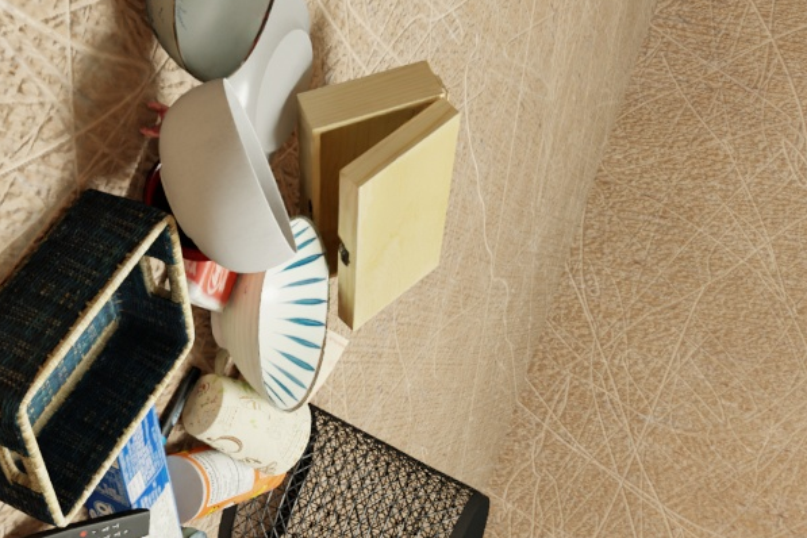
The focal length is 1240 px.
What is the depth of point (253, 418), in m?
1.11
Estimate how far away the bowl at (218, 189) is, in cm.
84.5
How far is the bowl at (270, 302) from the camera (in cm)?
112.1
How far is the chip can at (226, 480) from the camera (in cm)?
119.0
